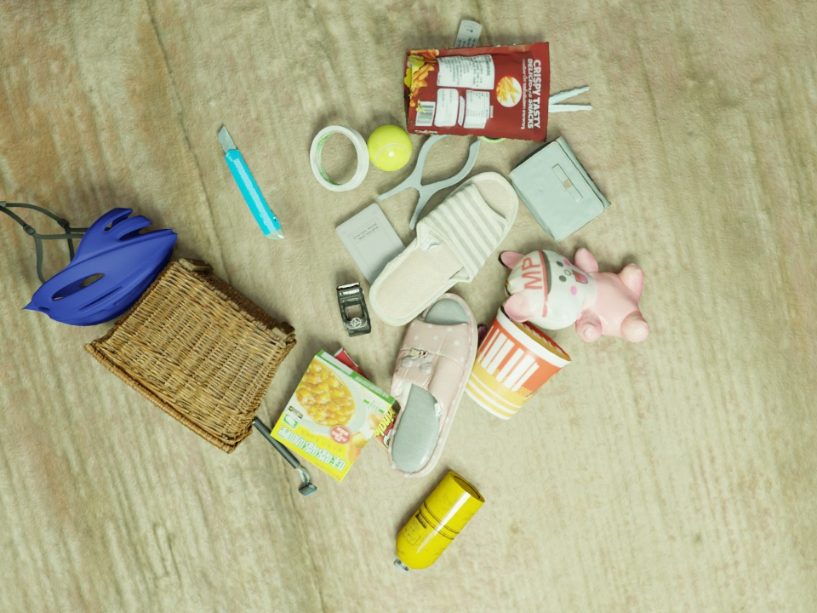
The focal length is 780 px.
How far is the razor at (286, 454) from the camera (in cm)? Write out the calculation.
Edges: (258, 417), (311, 494)
Actual size across the line of sight ~ 14.4 cm
Apparent size = sqrt((311 - 258)**2 + (494 - 417)**2) = 93 px
Depth = focal length * actual size / apparent size = 780 * 14.4 / 93 = 120.8 cm
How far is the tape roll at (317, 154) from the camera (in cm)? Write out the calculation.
Edges: (338, 125), (338, 192)
Actual size across the line of sight ~ 9.7 cm
Apparent size = 192 - 125 = 67 px
Depth = focal length * actual size / apparent size = 780 * 9.7 / 67 = 112.9 cm
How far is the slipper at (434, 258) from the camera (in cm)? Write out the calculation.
Edges: (503, 176), (386, 323)
Actual size across the line of sight ~ 27.2 cm
Apparent size = sqrt((503 - 386)**2 + (323 - 176)**2) = 188 px
Depth = focal length * actual size / apparent size = 780 * 27.2 / 188 = 112.9 cm
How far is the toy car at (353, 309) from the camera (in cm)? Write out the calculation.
Edges: (347, 284), (359, 335)
Actual size across the line of sight ~ 7.7 cm
Apparent size = sqrt((359 - 347)**2 + (335 - 284)**2) = 52 px
Depth = focal length * actual size / apparent size = 780 * 7.7 / 52 = 115.5 cm
